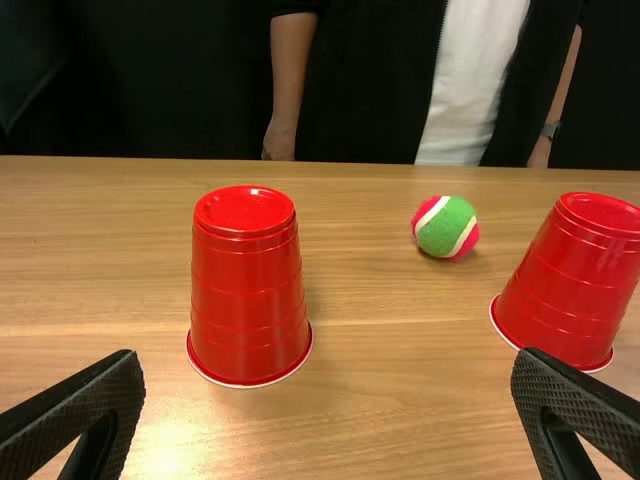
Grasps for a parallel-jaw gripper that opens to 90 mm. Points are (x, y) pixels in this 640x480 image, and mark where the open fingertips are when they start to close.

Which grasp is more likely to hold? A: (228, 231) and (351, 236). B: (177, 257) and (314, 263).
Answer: B

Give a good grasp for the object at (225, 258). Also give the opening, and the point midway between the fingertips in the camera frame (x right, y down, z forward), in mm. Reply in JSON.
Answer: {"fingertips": [[173, 260], [316, 254]], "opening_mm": 88, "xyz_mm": [-48, 12, 246]}

